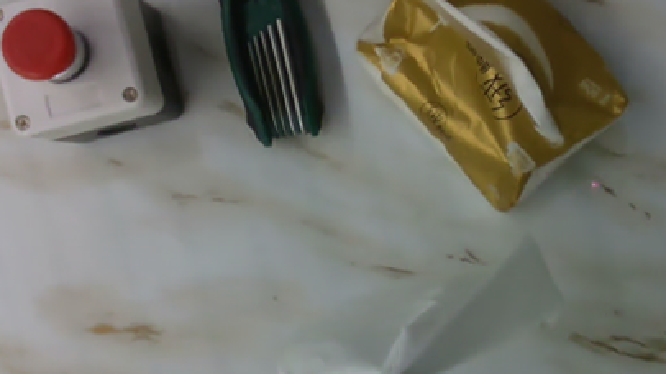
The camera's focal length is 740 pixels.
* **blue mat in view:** 0.
* **camera-to-red button distance:** 37 centimeters.
* **range to the spot at pixel [315, 204]:** 45 centimeters.
